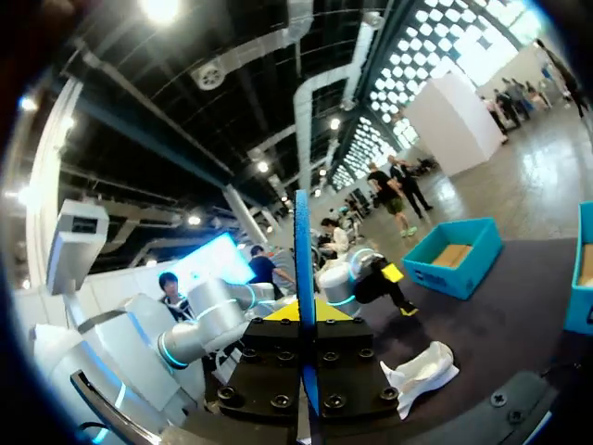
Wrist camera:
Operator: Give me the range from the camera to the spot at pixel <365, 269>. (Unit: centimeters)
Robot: That's 48.2 centimeters.
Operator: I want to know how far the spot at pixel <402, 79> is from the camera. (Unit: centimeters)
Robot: It's about 459.0 centimeters away.
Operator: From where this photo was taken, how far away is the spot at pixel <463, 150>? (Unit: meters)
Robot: That's 3.726 meters.
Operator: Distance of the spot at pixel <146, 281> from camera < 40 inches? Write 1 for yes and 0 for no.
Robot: 0
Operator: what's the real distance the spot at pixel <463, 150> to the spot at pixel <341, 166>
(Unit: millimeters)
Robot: My estimate is 5083 millimeters.
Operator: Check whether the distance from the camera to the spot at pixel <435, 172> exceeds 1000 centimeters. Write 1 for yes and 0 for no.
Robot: 0
